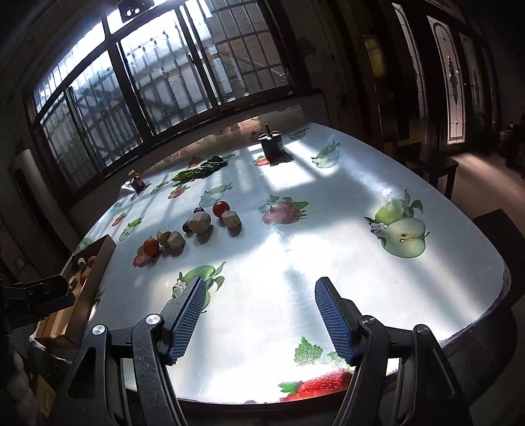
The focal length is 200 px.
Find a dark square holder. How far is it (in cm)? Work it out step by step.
Pixel: (271, 145)
Edges: (262, 150), (282, 140)
Size in the image = √((282 − 262)² + (150 − 140)²) = 22 px
Physical size ≈ 5.9 cm
Depth = focal length × physical size / size in the image = 200 × 5.9 / 22 = 53.6 cm
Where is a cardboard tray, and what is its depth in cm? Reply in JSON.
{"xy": [95, 279], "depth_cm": 30.8}
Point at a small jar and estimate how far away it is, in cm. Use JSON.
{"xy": [137, 181], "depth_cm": 75.5}
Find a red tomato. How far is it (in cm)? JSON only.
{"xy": [220, 209], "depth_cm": 33.7}
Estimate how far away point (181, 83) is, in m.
1.176
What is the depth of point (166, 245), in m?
0.331
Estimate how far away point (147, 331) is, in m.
0.064
